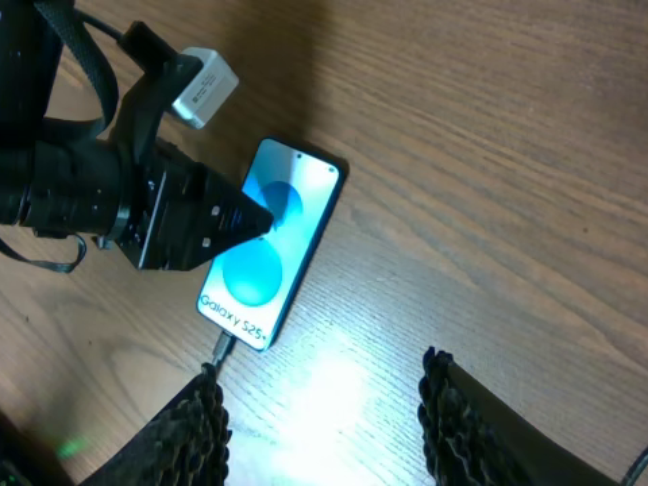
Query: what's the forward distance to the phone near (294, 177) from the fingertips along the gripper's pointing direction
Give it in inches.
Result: Around 9.8 in forward.
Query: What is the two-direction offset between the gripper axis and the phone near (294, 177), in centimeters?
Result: It's 1.1 cm left and 2.3 cm down in the gripper's frame.
